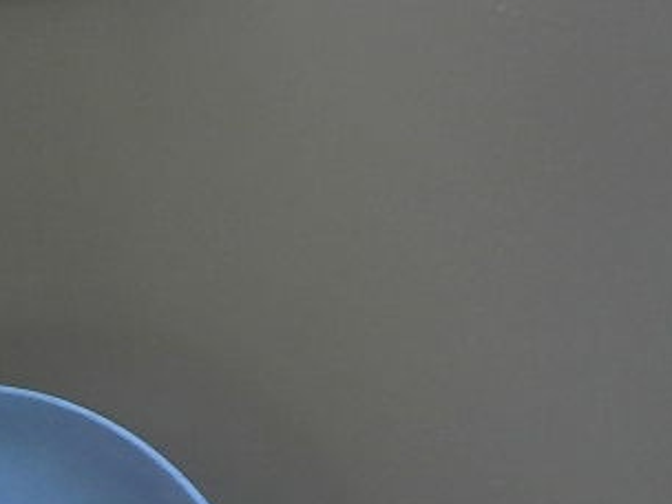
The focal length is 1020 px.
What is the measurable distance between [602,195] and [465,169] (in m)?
0.050

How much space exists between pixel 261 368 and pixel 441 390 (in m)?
0.066

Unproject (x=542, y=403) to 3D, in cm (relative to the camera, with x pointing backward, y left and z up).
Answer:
(-39.2, -7.4, -5.5)

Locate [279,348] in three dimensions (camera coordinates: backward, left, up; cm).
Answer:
(-38.9, 2.1, -3.6)

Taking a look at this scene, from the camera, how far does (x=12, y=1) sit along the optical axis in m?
0.385

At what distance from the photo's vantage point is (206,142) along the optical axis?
0.388 meters

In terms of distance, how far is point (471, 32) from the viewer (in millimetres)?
393

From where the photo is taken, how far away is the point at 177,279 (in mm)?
387

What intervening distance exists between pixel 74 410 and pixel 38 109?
11.8 centimetres

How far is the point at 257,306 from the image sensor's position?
1.274 feet

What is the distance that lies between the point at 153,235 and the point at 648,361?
0.187 m

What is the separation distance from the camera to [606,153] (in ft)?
1.293

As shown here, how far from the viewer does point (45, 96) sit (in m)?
0.386

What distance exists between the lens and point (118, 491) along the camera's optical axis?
0.370 meters

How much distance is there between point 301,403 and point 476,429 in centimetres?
6.4

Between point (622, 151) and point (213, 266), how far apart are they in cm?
15.7

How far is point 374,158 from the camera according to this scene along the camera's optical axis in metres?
0.391

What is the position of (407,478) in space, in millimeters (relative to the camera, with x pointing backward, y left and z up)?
(-390, -26, -83)
